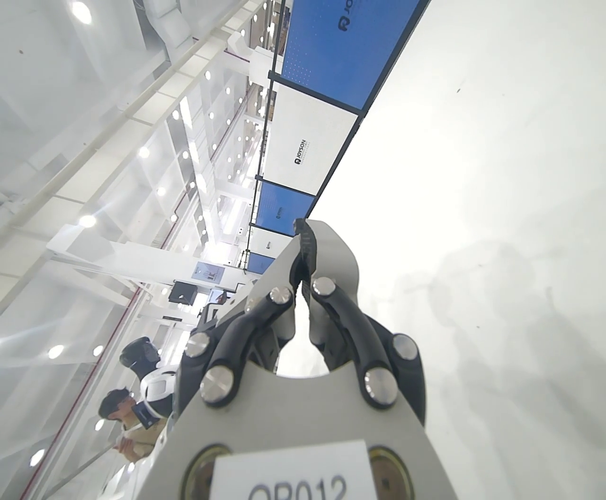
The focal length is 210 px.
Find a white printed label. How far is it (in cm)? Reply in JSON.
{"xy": [291, 468], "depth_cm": 4.7}
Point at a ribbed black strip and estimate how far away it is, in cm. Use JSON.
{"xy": [306, 237], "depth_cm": 11.1}
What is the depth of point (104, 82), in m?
3.493
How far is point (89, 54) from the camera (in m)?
3.192
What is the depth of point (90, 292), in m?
3.810
